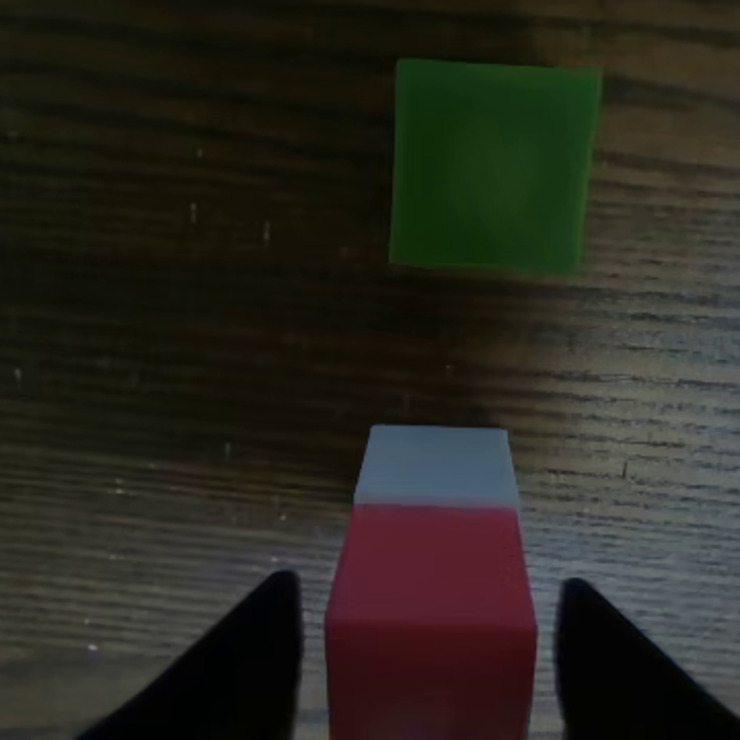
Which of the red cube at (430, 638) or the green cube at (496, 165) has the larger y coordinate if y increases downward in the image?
the red cube

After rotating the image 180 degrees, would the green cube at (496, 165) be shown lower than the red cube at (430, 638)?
yes

